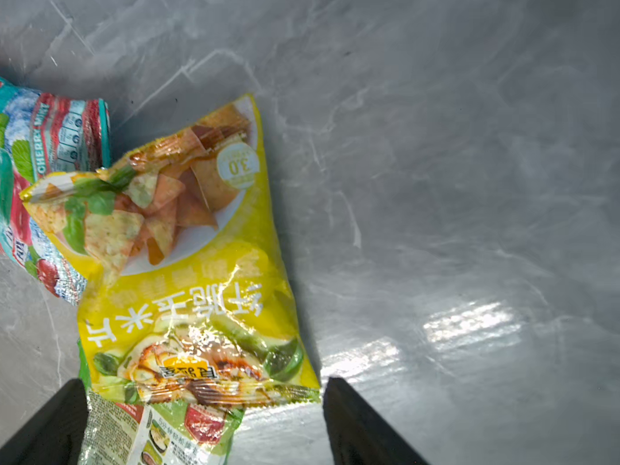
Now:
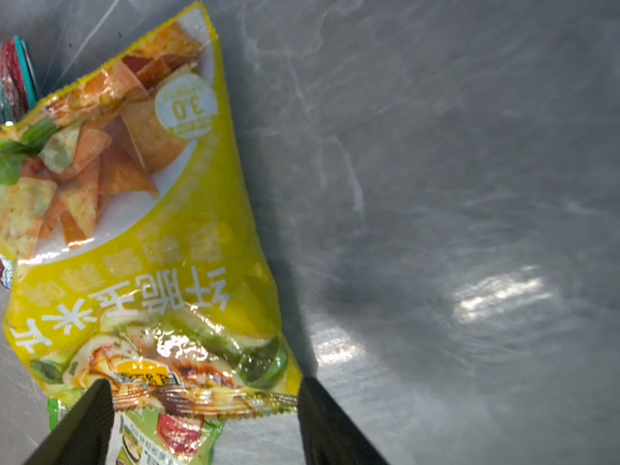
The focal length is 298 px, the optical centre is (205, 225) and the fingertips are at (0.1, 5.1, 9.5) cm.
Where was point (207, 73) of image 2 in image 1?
[253, 142]
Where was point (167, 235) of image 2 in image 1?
[221, 258]
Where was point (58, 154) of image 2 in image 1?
[141, 193]
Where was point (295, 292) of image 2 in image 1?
[307, 306]
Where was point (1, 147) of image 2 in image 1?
[87, 183]
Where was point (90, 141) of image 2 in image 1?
[167, 186]
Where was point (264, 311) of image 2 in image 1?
[287, 318]
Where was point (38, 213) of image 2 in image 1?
[130, 237]
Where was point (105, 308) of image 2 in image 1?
[162, 312]
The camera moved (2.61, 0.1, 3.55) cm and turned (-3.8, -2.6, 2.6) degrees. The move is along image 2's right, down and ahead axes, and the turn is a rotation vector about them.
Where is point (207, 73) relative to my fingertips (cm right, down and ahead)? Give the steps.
Match in image 1: (253, 142)
Lens distortion: small
Corrected for the turn = (253, 142) rotated by (3.8, 2.6, -2.6) degrees = (264, 117)
Disparity in x = 264 - 207 = 57 px
Pixels from centre = 264 - 205 = 59 px
Depth = (focal length × move right - pixels from centre × move ahead) / disparity = (298 × 2.61 - 59 × 3.55) / 57 = (777.78 - 209.45) / 57 = 568.33 / 57 = 10.0 cm
Right of the camera ≈ 0.1 cm
Down from the camera ≈ -4.8 cm
From the fingertips = (right, down, depth) - fingertips = (0.1, -4.8, 10.0) - (0.1, 5.1, 9.5) = (0.0, -9.9, 0.5) cm
Between the fingers? no
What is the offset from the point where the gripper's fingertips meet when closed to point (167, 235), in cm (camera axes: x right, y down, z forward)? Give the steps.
Match in image 1: (221, 258)
Lens distortion: small
Corrected for the turn = (221, 258) rotated by (3.8, 2.6, -2.6) degrees = (236, 237)
Disparity in x = 236 - 167 = 69 px
Pixels from centre = 236 - 205 = 31 px
Depth = (focal length × move right - pixels from centre × move ahead) / disparity = (298 × 2.61 - 31 × 3.55) / 69 = (777.78 - 110.05) / 69 = 667.73 / 69 = 9.7 cm
Right of the camera = (x - centre x) × depth / focal length = (167 - 205) × 9.7 / 298 = -1.2 cm
Down from the camera = (y - centre y) × depth / focal length = (235 - 225) × 9.7 / 298 = 0.3 cm
From the fingertips = (right, down, depth) - fingertips = (-1.2, 0.3, 9.7) - (0.1, 5.1, 9.5) = (-1.3, -4.8, 0.2) cm
Between the fingers? no
